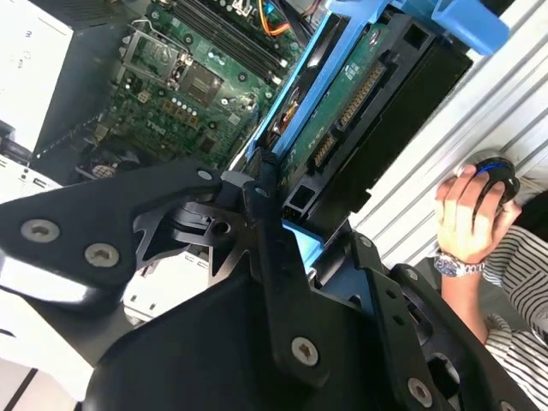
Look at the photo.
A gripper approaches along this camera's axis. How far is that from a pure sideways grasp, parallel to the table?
58°.
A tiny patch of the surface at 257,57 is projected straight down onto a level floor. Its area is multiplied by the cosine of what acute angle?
12°.
